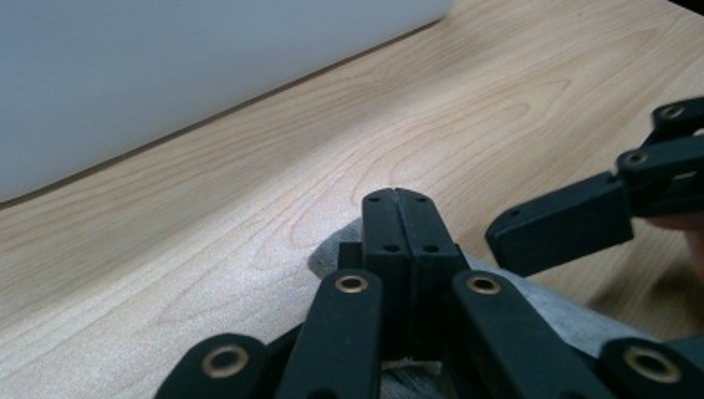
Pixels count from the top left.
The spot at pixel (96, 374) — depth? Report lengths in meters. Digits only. 0.103
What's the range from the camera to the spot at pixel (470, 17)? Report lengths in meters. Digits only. 0.273
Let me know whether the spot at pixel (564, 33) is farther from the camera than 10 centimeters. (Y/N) Y
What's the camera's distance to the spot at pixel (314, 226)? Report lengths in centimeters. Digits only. 14.3
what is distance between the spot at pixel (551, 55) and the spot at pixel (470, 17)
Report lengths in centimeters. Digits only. 6.1
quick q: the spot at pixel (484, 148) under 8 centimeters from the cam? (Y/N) N
